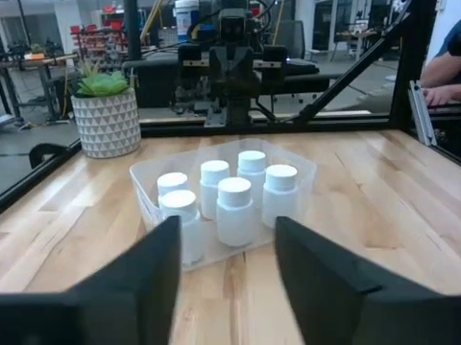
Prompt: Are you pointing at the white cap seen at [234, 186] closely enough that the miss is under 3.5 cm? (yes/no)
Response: no

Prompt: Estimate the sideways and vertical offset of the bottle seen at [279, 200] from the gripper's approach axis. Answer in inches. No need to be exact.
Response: To line the gripper up with the bottle seen at [279, 200] in its own frame, it should move 3 in right and 4 in down.

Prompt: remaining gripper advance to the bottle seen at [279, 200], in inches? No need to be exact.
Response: Moving straight along its axis, the tool tip reaches the level of the bottle seen at [279, 200] after 9 in.

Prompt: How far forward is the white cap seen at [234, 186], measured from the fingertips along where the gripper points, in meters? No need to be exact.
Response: The forward distance from the fingertips along the approach axis to the white cap seen at [234, 186] is 0.21 m.

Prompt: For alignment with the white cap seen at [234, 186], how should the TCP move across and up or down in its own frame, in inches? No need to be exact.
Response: In the end effector's frame, pointing the fingers straight at the white cap seen at [234, 186] calls for a shift of 1 in right and 3 in down.

